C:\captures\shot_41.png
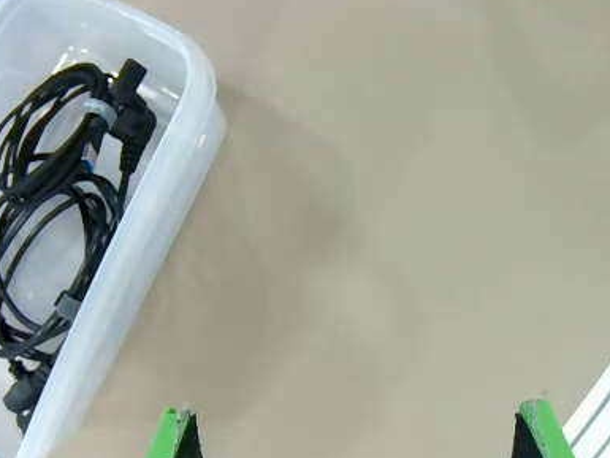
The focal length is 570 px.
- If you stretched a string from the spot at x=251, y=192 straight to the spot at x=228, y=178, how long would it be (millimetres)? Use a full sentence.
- Between the spot at x=251, y=192 and the spot at x=228, y=178, the distance is 21mm.
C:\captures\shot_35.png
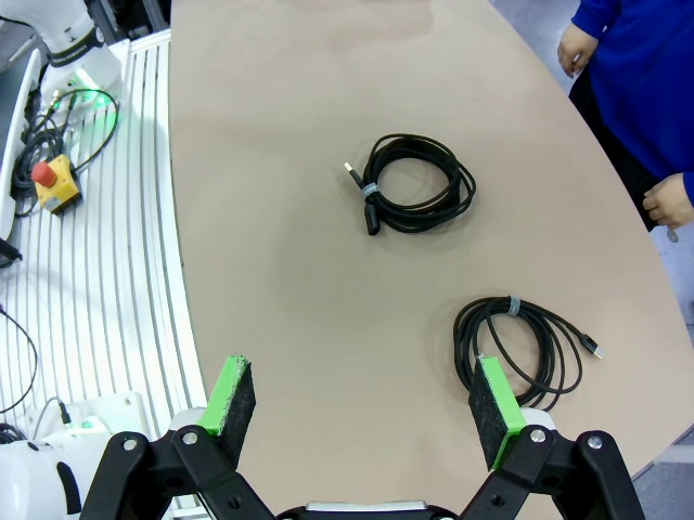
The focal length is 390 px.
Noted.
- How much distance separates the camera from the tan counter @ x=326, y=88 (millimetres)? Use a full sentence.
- Relative to the camera, the tan counter @ x=326, y=88 sits at a depth of 503mm.
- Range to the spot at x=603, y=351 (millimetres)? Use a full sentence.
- The camera sees the spot at x=603, y=351 at a depth of 383mm.
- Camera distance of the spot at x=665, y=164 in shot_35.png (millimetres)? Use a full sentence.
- The z-distance from the camera to the spot at x=665, y=164 in shot_35.png is 525mm.
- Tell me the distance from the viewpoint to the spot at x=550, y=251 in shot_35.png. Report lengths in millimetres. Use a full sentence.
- The spot at x=550, y=251 in shot_35.png appears at a camera distance of 425mm.
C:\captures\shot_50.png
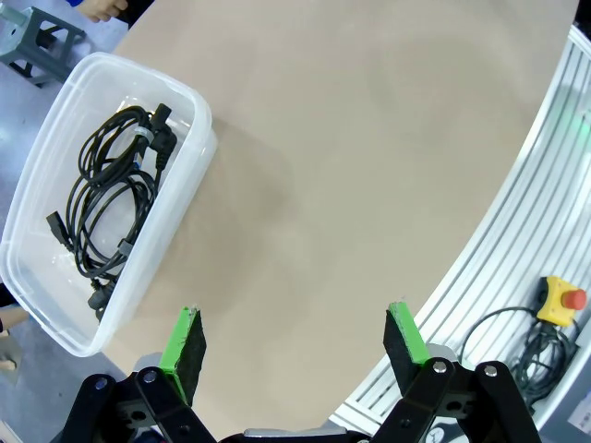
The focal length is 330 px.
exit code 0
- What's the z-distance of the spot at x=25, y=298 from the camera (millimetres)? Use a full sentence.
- The picture puts the spot at x=25, y=298 at a depth of 327mm.
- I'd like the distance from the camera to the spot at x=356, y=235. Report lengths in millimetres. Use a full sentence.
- The picture puts the spot at x=356, y=235 at a depth of 404mm.
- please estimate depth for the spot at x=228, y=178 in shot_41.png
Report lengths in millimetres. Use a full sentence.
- The depth of the spot at x=228, y=178 in shot_41.png is 428mm.
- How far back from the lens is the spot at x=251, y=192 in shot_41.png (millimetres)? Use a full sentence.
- Seen from the camera, the spot at x=251, y=192 in shot_41.png lies at a depth of 425mm.
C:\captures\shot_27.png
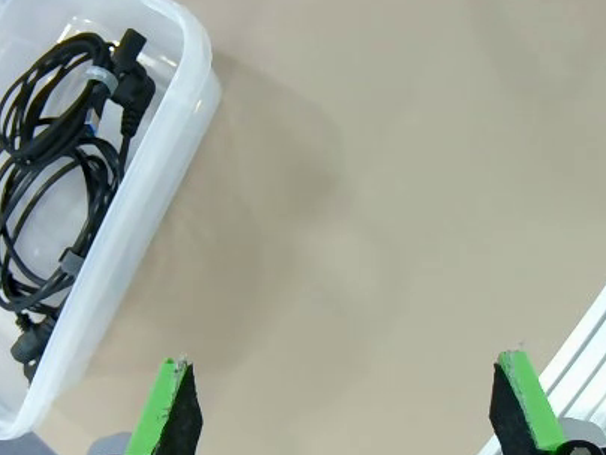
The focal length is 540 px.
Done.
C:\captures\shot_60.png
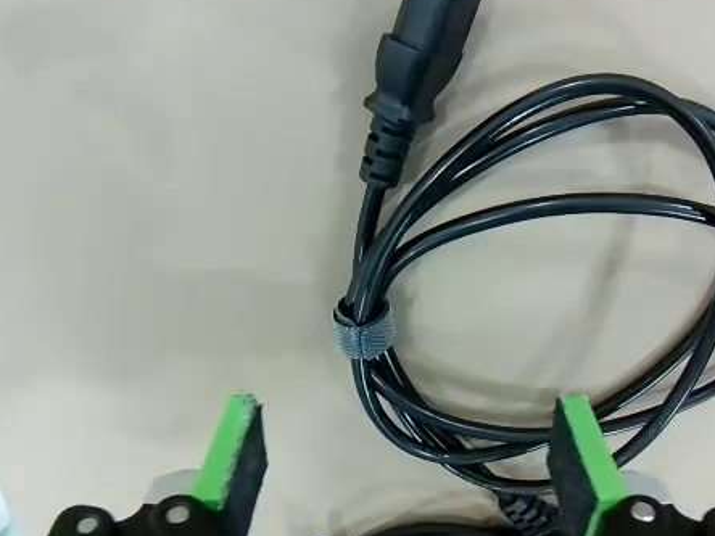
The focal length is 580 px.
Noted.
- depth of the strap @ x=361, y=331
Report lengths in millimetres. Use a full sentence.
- The estimated depth of the strap @ x=361, y=331 from the camera is 180mm.
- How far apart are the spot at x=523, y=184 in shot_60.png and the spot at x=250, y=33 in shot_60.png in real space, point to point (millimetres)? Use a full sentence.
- Measured in 3D, the distance from the spot at x=523, y=184 in shot_60.png to the spot at x=250, y=33 in shot_60.png is 97mm.
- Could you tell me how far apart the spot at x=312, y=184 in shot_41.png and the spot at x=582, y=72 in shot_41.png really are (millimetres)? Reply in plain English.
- Straight-line distance, the spot at x=312, y=184 in shot_41.png to the spot at x=582, y=72 in shot_41.png: 222mm.
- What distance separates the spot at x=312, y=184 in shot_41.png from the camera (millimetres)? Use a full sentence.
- From where the picture was taken, the spot at x=312, y=184 in shot_41.png is about 417mm away.
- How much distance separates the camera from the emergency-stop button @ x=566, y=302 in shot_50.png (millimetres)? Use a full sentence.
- The camera's distance to the emergency-stop button @ x=566, y=302 in shot_50.png comes out to 438mm.
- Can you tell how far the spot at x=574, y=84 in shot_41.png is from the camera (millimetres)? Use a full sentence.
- The spot at x=574, y=84 in shot_41.png sits 390mm from the camera.
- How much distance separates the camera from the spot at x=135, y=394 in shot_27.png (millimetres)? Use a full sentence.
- The spot at x=135, y=394 in shot_27.png has a depth from the camera of 435mm.
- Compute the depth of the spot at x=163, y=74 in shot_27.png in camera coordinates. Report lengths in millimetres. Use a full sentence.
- The distance from the camera to the spot at x=163, y=74 in shot_27.png is 425mm.
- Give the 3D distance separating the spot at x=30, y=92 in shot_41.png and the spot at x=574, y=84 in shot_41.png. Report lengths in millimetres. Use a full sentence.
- In the real scene, the spot at x=30, y=92 in shot_41.png and the spot at x=574, y=84 in shot_41.png are separated by 418mm, point to point.
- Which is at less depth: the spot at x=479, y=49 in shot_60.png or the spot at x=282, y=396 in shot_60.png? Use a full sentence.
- Between the spot at x=479, y=49 in shot_60.png and the spot at x=282, y=396 in shot_60.png, the one closer to the camera is the spot at x=479, y=49 in shot_60.png.
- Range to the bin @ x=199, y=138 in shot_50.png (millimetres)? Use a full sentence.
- The picture puts the bin @ x=199, y=138 in shot_50.png at a depth of 312mm.
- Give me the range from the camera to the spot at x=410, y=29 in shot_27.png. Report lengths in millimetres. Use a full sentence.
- The camera sees the spot at x=410, y=29 in shot_27.png at a depth of 402mm.
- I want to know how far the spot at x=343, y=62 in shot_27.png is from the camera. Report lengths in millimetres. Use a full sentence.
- The spot at x=343, y=62 in shot_27.png sits 410mm from the camera.
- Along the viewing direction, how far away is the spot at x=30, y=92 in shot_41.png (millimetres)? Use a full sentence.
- Measured from the camera, the spot at x=30, y=92 in shot_41.png is 414mm away.
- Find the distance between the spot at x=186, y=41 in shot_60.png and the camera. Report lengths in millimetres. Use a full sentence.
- The estimated depth of the spot at x=186, y=41 in shot_60.png from the camera is 172mm.
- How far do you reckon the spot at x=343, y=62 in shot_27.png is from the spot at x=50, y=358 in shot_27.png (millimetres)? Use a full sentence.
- In the real scene, the spot at x=343, y=62 in shot_27.png and the spot at x=50, y=358 in shot_27.png are separated by 303mm, point to point.
